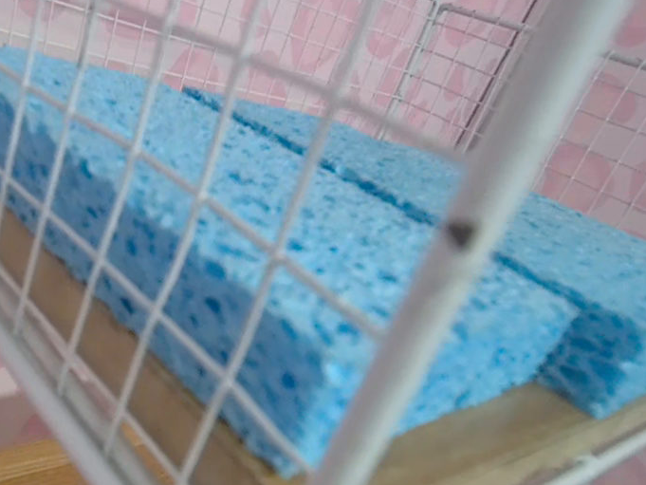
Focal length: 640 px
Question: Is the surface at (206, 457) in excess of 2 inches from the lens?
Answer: Yes.

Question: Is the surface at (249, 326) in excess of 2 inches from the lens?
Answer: Yes.

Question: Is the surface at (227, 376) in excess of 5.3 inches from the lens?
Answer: No.

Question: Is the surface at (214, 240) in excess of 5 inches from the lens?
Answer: No.

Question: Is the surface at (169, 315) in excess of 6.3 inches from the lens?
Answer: No.

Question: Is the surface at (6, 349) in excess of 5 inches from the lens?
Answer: No.

